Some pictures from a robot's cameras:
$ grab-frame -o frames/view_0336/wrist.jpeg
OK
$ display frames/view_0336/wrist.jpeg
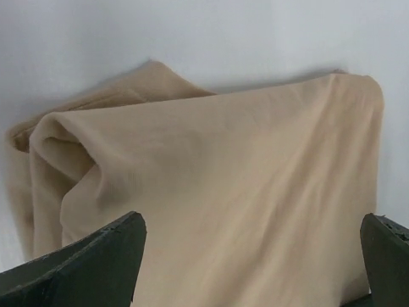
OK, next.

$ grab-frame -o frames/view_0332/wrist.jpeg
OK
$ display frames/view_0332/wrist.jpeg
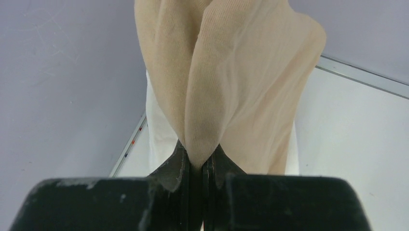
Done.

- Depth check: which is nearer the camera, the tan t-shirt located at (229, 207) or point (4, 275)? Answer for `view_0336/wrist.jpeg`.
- Point (4, 275), by the look of it.
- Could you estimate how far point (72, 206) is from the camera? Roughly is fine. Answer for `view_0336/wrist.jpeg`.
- It's about 0.18 m away.
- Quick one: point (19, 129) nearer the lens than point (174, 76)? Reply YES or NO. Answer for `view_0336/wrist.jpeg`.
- YES
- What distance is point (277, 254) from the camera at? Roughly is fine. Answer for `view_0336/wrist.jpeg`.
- The camera is 0.26 m from point (277, 254).
